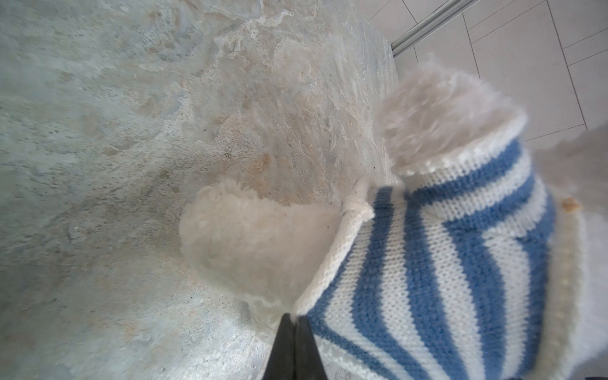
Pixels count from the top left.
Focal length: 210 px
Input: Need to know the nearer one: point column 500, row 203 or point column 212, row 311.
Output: point column 500, row 203
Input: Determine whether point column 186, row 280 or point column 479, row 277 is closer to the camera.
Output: point column 479, row 277
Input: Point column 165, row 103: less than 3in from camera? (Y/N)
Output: N
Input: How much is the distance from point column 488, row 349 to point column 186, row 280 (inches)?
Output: 7.1
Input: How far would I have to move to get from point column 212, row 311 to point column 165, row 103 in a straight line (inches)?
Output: 6.6
